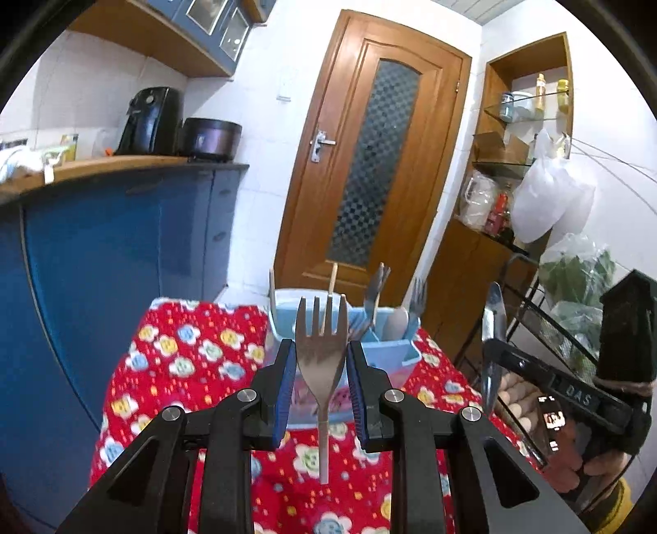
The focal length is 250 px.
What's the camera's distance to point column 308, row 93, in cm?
111.0 cm

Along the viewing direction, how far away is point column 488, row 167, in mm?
1029 mm

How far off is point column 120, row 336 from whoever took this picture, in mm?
518 mm

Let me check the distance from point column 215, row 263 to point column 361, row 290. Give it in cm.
89.3 cm

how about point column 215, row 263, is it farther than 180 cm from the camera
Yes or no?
no

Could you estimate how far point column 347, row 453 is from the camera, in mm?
243 mm

